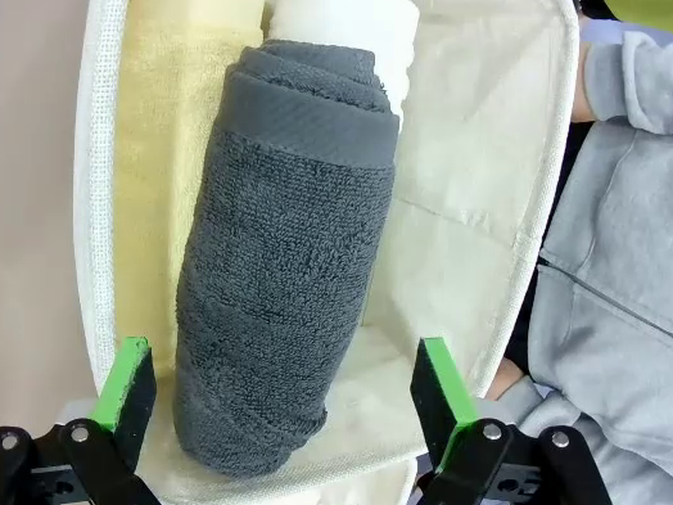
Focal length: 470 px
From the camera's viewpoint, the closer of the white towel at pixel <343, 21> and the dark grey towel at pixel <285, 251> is the dark grey towel.
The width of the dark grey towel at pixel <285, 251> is 7.2cm.
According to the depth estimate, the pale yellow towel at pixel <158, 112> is 19.4cm from the camera.
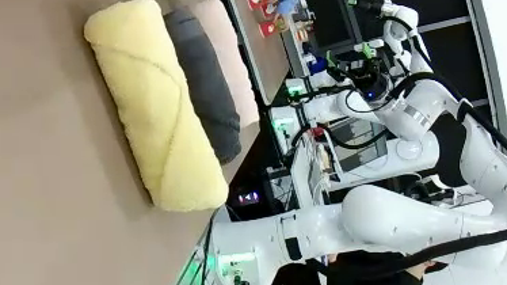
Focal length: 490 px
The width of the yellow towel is 7.4cm.
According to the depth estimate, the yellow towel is 45.7cm from the camera.
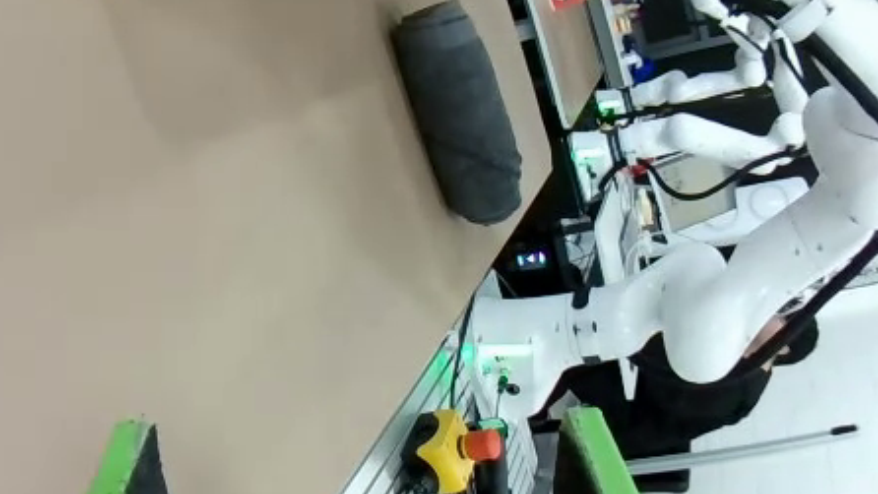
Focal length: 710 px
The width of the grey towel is 8.4cm.
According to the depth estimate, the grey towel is 62.3cm from the camera.
